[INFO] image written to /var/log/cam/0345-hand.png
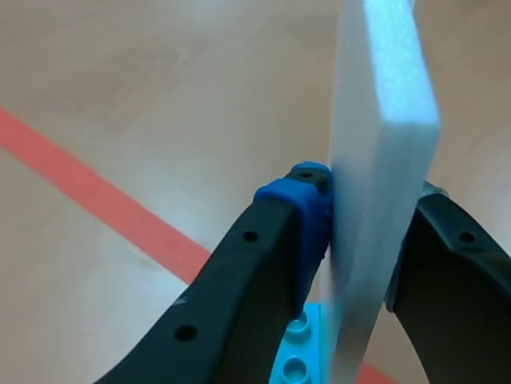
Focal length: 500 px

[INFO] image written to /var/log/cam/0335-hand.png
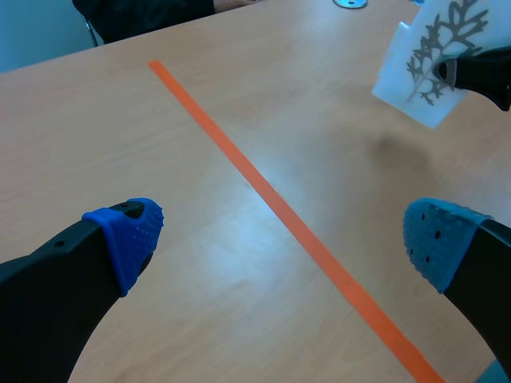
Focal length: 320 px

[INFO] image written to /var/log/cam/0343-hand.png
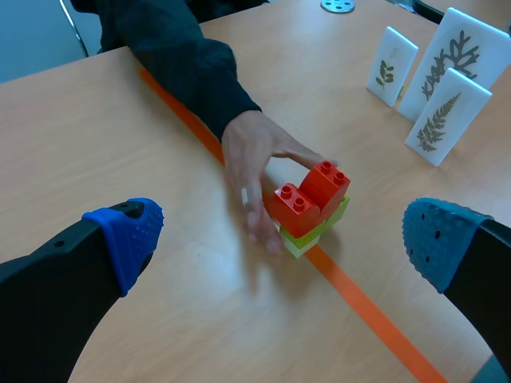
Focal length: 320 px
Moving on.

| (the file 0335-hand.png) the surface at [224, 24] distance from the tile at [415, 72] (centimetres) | 35.4 |
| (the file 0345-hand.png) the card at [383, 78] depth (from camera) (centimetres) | 6.2 |
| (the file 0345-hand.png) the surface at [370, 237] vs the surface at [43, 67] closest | surface at [370, 237] |
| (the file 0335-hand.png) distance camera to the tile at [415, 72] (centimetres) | 34.6 |
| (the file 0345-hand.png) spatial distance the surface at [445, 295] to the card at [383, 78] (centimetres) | 4.4 |
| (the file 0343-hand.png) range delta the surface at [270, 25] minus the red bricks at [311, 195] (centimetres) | 29.5 |
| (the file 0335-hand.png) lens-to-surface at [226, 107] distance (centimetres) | 43.8 |
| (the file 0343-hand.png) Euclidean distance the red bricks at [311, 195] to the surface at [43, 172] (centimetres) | 32.8 |
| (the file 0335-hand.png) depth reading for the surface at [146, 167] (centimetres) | 37.8 |
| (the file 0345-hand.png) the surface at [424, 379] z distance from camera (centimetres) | 20.3 |
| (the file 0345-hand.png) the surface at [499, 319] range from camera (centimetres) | 7.0 |
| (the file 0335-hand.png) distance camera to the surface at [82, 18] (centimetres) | 90.6 |
